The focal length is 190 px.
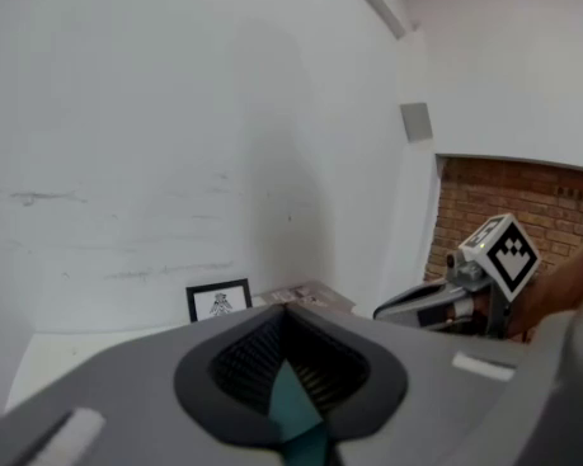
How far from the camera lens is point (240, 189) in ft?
1.374

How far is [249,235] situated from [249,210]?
2.51 inches

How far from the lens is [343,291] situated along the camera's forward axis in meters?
0.808

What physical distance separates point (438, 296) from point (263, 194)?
39.8 centimetres

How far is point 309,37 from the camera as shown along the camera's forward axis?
413mm

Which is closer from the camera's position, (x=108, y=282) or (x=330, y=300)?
(x=108, y=282)

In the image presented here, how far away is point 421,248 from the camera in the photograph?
1023 mm

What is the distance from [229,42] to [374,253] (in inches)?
38.43

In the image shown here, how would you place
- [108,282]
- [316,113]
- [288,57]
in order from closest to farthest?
1. [108,282]
2. [288,57]
3. [316,113]

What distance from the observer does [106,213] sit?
0.837 ft

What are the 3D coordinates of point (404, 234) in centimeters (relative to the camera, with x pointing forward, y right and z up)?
(102.2, 64.4, -1.6)

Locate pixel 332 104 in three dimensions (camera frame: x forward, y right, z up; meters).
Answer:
(0.536, 0.138, 0.410)

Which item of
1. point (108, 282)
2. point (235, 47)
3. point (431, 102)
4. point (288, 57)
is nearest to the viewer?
point (108, 282)

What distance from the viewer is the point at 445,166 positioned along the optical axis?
3.183ft

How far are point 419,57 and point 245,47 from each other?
109.0 centimetres

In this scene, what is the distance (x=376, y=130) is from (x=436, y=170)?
0.534m

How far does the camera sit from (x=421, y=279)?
112.8 cm

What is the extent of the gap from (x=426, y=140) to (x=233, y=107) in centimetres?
104.4

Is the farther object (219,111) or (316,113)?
(316,113)

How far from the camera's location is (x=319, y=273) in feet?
2.206

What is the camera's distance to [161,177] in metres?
0.306

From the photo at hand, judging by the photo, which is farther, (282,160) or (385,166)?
(385,166)

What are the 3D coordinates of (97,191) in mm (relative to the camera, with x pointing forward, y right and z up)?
(236, -340, 66)
